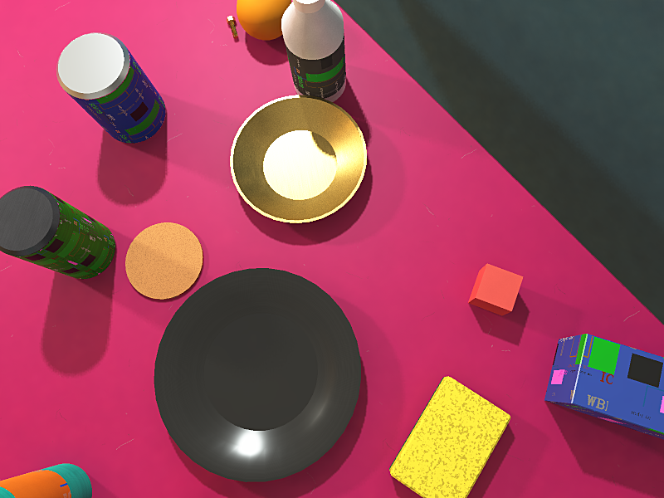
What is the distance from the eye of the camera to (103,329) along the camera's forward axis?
1.896 ft

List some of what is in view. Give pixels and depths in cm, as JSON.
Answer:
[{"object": "can", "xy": [111, 87], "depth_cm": 52.3}, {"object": "sponge", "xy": [449, 442], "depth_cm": 51.1}, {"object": "plate", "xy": [257, 374], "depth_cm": 55.5}]

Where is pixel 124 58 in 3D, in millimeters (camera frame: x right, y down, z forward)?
(-203, -187, 529)

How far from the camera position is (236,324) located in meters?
0.568

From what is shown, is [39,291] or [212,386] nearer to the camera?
[212,386]

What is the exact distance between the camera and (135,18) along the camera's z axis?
667 mm

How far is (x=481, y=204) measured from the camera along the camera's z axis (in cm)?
58.9

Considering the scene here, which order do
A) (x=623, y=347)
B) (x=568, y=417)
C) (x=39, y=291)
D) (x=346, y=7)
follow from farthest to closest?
1. (x=346, y=7)
2. (x=39, y=291)
3. (x=568, y=417)
4. (x=623, y=347)

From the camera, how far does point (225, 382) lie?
555 millimetres

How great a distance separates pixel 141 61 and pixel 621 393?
2.046ft

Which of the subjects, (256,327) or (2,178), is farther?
(2,178)

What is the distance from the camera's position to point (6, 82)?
2.149ft

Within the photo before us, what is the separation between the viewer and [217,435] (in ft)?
1.762

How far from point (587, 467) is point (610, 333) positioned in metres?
0.134

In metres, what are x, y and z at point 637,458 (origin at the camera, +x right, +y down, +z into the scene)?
(0.295, 0.203, 0.522)

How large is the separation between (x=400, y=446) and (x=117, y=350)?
1.019 feet

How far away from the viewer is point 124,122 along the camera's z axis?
0.575 metres

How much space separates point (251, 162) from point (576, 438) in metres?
0.440
